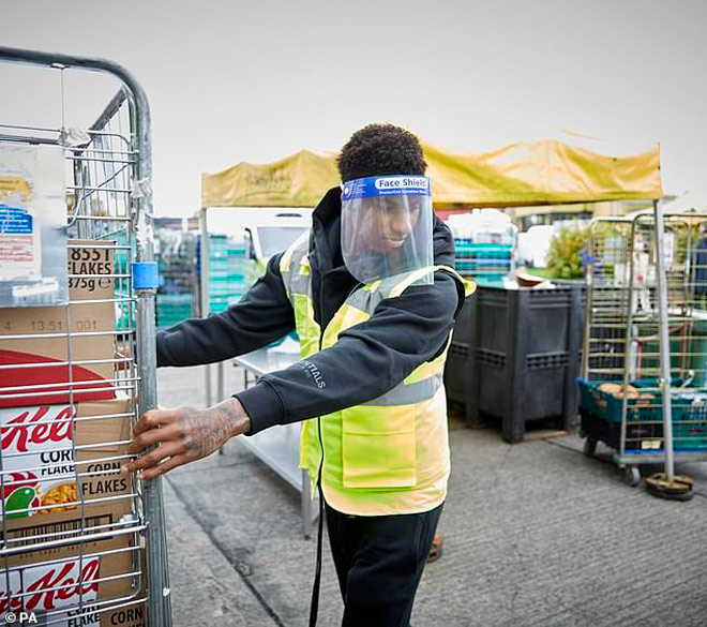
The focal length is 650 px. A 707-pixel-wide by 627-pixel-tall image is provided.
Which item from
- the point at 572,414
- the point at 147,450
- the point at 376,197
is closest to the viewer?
the point at 147,450

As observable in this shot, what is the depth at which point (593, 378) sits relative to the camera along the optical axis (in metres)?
6.18

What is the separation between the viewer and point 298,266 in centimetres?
210

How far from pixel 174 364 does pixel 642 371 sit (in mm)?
4047

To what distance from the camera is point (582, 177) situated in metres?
4.02

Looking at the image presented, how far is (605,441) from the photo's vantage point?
4684mm

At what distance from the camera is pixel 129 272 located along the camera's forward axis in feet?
4.11

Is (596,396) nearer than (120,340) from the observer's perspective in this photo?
No

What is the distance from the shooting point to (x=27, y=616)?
1.28 m

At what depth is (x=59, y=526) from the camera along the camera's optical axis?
53.2 inches

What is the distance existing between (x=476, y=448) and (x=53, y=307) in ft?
14.5

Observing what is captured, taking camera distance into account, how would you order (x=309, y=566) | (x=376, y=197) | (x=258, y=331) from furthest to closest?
(x=309, y=566), (x=258, y=331), (x=376, y=197)

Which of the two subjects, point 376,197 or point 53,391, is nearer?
point 53,391

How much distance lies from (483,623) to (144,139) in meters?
2.52

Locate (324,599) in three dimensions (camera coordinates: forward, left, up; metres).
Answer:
(3.02, 0.14, -1.33)

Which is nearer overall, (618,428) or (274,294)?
(274,294)

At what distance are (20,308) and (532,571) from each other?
2.87 meters

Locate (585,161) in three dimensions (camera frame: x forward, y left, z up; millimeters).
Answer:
(4008, -1430, 938)

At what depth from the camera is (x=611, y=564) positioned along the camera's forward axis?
3363 millimetres

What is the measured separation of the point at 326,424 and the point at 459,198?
2.24 metres

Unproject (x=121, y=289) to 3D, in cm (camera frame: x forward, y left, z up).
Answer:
(140, 50, 5)

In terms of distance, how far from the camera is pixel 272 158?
17.1ft

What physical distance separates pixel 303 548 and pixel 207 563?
52 centimetres
